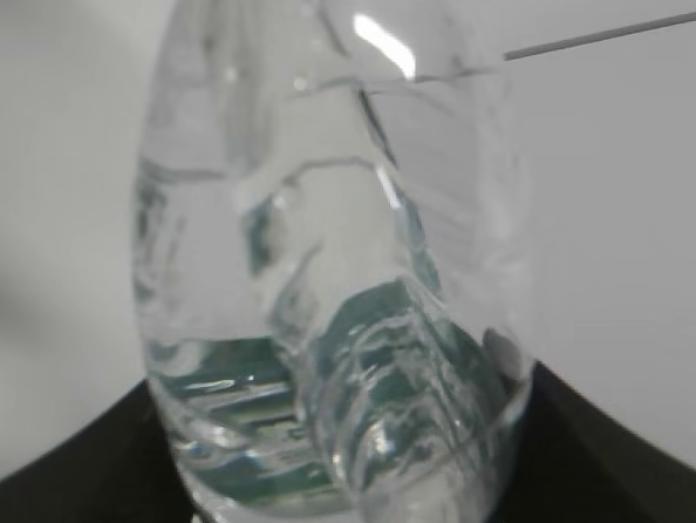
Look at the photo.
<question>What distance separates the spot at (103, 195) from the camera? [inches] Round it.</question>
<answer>Approx. 10 inches</answer>
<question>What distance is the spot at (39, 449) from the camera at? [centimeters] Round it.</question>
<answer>Approx. 22 centimeters</answer>
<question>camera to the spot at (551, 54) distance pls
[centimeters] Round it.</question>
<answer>Approx. 40 centimeters</answer>
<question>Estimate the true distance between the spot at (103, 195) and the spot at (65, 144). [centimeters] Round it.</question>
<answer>Approx. 3 centimeters</answer>
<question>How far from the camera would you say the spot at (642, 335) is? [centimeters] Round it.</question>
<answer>Approx. 33 centimeters</answer>
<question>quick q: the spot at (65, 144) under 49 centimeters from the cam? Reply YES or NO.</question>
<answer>YES</answer>
